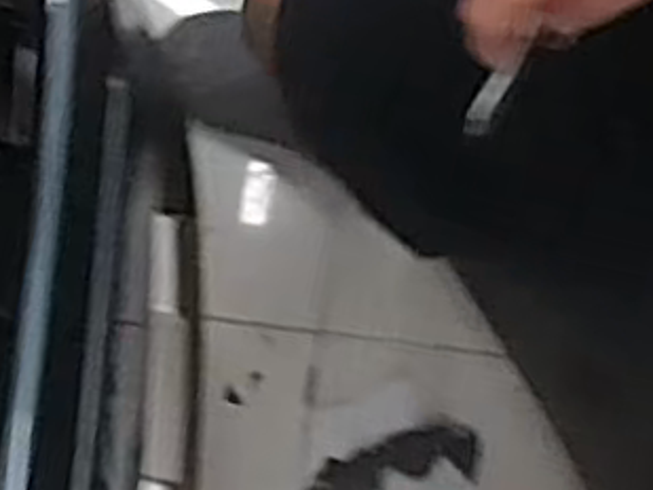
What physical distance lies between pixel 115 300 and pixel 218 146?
403 millimetres

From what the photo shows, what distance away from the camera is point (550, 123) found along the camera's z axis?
2.394 ft

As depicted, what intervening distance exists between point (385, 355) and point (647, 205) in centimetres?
47.7

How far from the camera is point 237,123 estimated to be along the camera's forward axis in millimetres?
1231

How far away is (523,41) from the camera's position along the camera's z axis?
500mm

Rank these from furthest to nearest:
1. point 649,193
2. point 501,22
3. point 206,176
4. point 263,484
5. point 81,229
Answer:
1. point 206,176
2. point 263,484
3. point 81,229
4. point 649,193
5. point 501,22

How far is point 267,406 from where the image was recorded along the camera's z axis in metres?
1.124

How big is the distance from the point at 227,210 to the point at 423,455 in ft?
0.939

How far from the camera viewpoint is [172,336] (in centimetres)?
86.7

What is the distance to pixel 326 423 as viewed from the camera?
1118 mm

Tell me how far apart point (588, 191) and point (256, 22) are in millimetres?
213

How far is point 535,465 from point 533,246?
0.437m

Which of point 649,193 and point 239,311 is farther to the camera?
point 239,311

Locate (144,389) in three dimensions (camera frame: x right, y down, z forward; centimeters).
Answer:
(-11.9, 9.5, 86.2)

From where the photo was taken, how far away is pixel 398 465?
1.112 metres

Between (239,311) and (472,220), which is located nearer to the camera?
(472,220)

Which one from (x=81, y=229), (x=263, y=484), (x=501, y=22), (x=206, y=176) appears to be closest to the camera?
(x=501, y=22)

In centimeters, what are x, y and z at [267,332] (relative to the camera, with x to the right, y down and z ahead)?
(-5.2, 7.7, 115.7)

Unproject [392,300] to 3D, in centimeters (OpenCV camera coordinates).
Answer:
(5.9, 5.0, 118.2)

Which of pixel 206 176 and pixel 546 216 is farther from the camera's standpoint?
pixel 206 176

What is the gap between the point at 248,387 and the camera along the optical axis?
1133 millimetres

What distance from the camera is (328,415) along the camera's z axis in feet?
3.679

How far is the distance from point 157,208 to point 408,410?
0.345 meters
